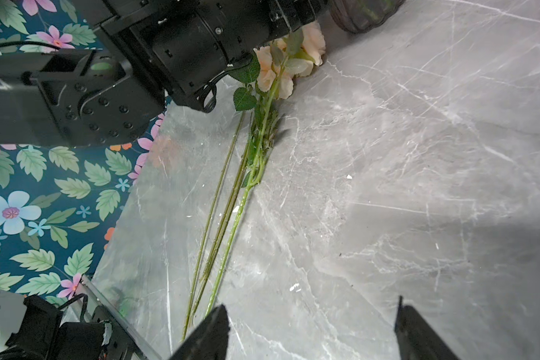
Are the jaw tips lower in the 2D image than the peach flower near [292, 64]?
Yes.
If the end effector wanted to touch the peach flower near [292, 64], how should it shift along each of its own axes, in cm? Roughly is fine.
2cm left, 5cm up, 30cm forward.
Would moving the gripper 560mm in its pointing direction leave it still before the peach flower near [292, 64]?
No.
